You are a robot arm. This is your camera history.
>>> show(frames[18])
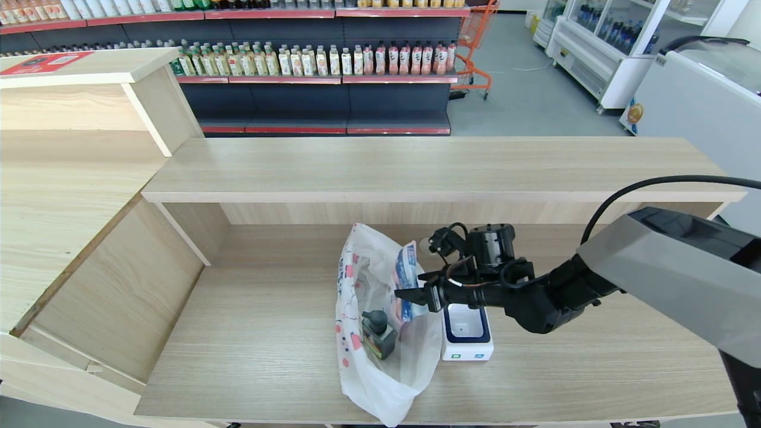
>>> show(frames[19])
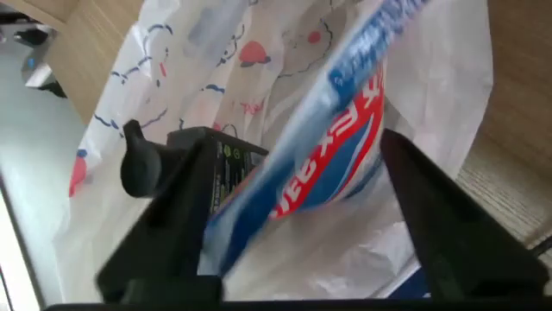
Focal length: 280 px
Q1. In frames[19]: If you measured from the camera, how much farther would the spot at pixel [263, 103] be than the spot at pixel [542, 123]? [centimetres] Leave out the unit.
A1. 8.6

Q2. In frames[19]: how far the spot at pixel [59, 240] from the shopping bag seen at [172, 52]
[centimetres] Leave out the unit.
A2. 13.7

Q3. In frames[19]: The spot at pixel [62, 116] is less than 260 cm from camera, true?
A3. yes

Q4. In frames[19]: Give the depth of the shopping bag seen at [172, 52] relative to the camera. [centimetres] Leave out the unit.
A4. 18.1

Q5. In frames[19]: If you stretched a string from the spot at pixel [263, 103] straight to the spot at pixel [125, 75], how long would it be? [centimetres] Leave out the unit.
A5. 13.0

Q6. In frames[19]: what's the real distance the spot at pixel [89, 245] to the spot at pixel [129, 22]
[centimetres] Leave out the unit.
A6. 31.3

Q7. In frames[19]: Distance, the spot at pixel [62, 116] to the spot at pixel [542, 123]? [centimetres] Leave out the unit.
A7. 205.1

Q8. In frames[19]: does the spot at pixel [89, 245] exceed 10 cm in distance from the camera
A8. yes

